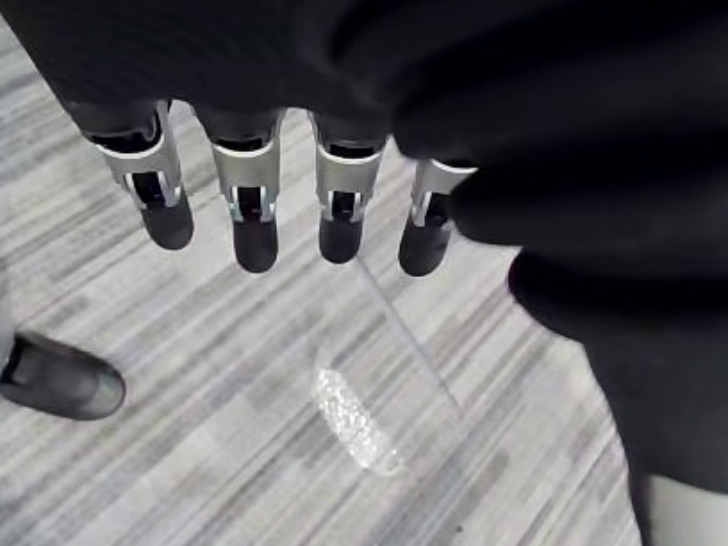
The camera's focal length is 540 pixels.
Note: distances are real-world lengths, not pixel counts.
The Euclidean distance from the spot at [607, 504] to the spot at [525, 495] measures 156 mm.
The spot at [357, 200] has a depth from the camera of 158 mm.
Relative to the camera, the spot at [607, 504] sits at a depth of 764 mm.
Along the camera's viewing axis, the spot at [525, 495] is 694 mm out.
